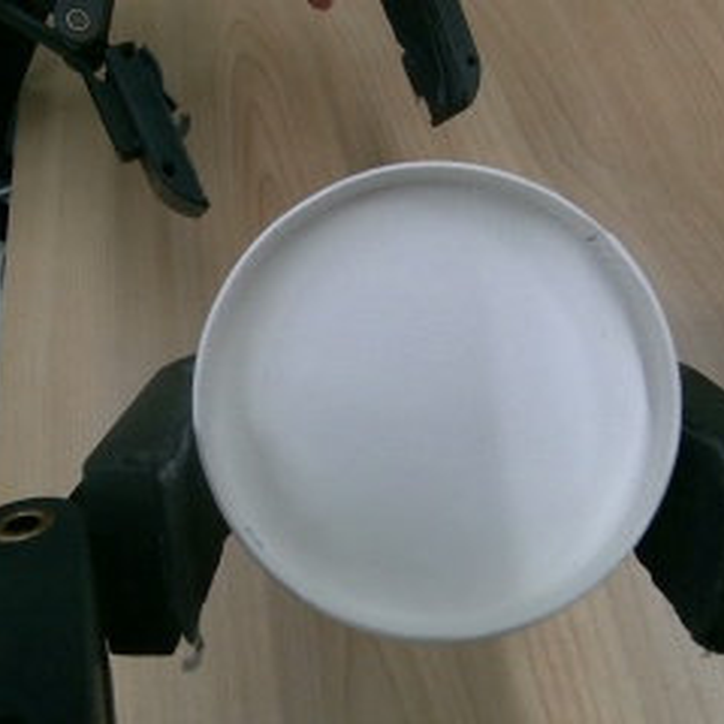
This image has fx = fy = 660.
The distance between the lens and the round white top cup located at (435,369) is 80 millimeters.
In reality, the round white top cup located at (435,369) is 56 millimeters wide.
